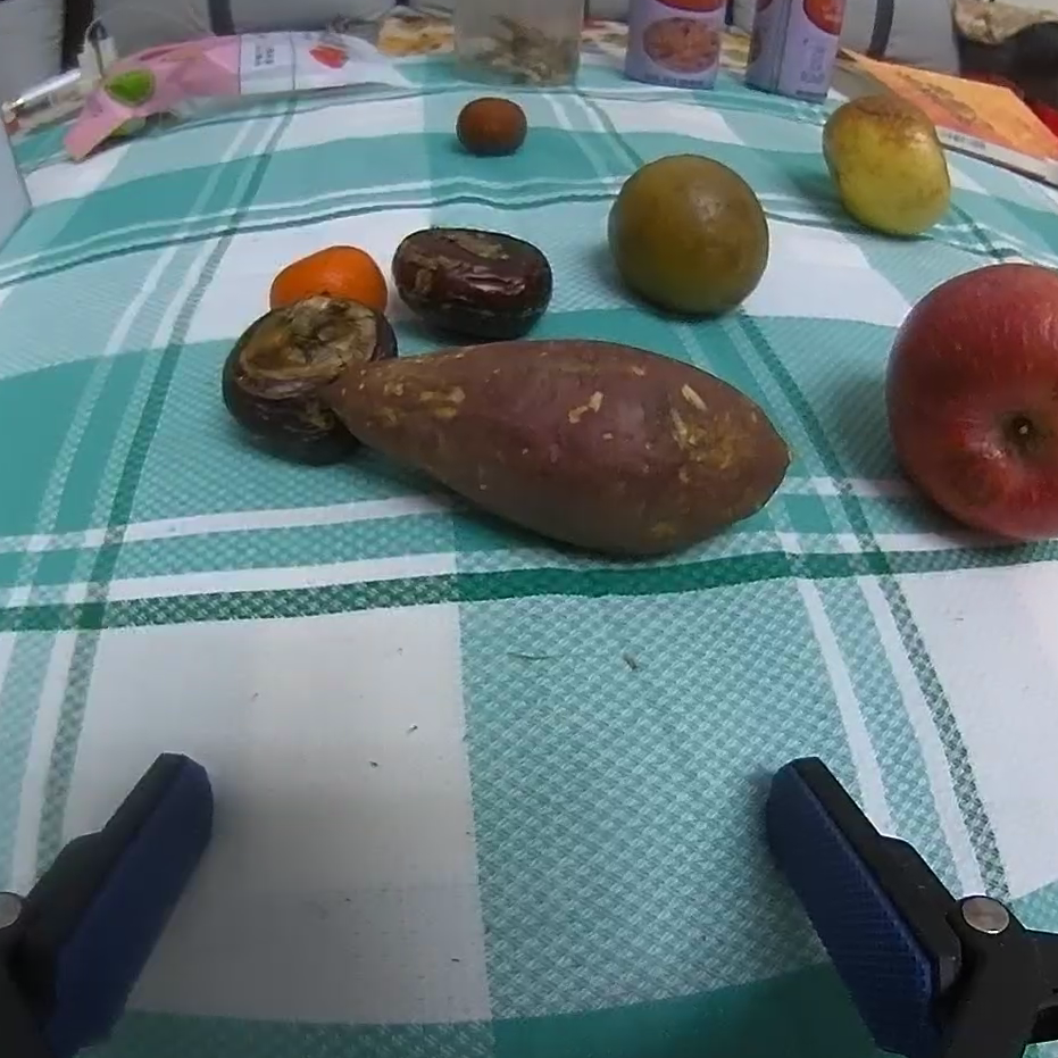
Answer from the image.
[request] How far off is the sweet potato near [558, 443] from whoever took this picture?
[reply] 11.9 cm
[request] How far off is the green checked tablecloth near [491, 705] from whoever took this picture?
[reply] 12.3 cm
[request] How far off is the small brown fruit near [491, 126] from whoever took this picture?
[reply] 26.3 cm
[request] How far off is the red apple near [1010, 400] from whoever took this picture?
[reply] 11.4 cm
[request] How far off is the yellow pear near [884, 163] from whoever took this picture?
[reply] 21.2 cm
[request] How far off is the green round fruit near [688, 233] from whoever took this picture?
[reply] 17.1 cm
